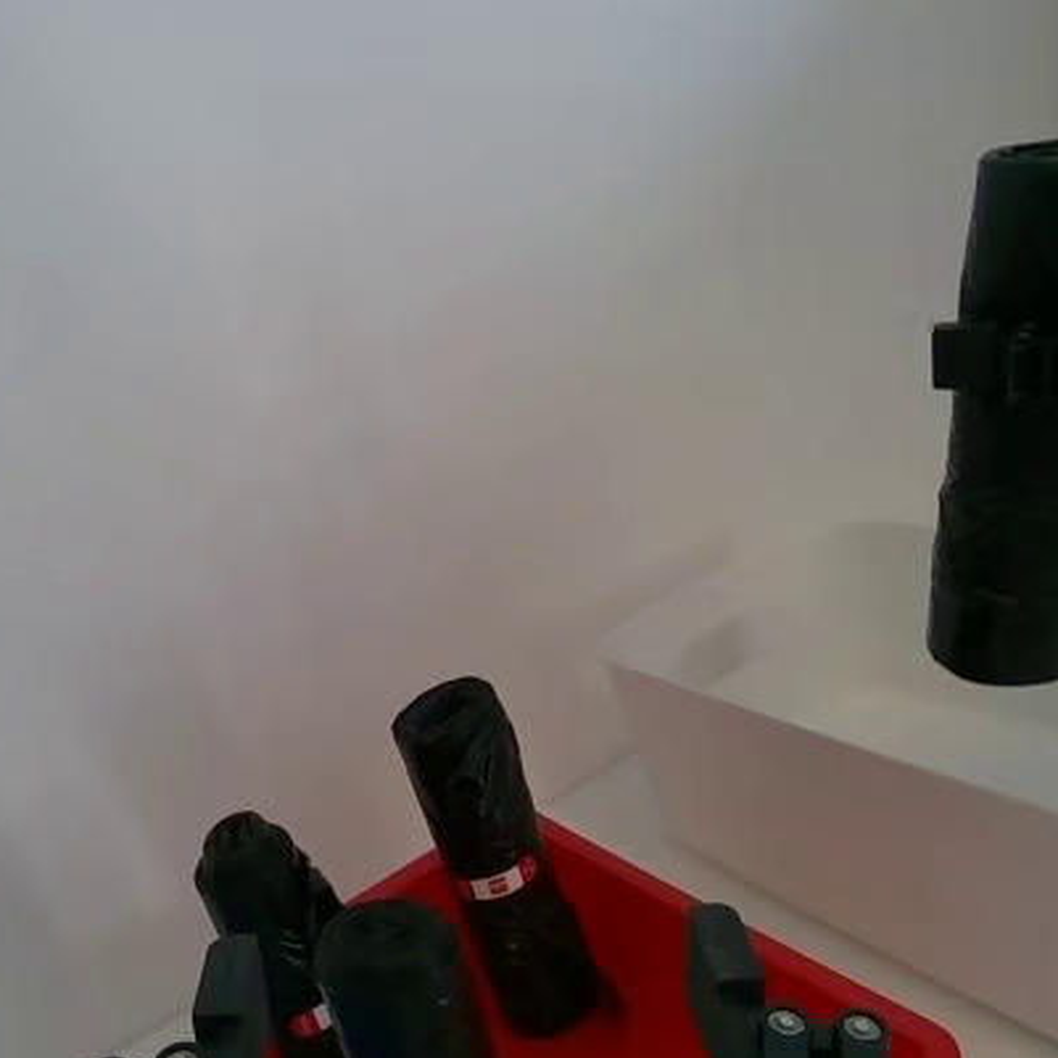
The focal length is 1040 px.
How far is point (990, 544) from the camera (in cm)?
30.1
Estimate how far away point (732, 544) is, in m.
0.678
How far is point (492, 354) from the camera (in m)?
0.565
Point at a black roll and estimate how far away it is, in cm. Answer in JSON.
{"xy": [455, 734], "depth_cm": 39.4}
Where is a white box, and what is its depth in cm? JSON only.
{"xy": [887, 792], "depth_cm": 38.8}
